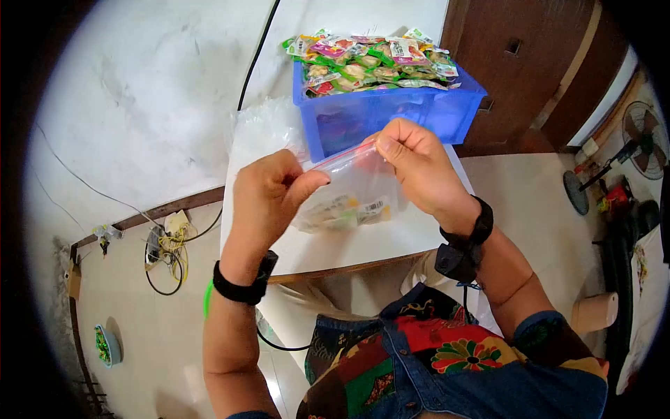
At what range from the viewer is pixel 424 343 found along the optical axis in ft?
0.785

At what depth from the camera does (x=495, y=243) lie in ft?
0.734

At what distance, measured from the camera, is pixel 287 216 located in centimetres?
20.2

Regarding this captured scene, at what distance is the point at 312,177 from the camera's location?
0.201 metres

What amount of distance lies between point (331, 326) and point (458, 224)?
34.9 centimetres

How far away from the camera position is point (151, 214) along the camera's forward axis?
36.61 inches

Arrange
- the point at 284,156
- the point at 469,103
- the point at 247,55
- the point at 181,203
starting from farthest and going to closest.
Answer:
the point at 181,203
the point at 247,55
the point at 469,103
the point at 284,156

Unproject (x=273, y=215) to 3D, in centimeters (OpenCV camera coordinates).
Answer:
(-7.1, 0.1, 18.8)

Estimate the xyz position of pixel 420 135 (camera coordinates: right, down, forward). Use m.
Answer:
(0.068, -0.077, 0.194)

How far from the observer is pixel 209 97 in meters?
0.512

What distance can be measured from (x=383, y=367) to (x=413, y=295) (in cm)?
26.7

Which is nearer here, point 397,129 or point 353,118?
point 397,129

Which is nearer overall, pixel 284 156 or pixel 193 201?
pixel 284 156

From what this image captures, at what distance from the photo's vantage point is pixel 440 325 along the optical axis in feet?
0.921

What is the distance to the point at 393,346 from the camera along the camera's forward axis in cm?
24.4

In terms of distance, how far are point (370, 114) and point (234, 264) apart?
37.3 centimetres

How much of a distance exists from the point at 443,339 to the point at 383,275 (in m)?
0.661

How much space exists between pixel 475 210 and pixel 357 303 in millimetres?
750

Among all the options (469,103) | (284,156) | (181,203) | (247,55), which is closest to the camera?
(284,156)

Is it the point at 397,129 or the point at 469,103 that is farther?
the point at 469,103

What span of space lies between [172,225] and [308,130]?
112.1 cm

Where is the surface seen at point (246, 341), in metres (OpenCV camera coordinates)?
(-0.123, 0.150, 0.199)

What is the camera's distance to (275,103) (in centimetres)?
49.5
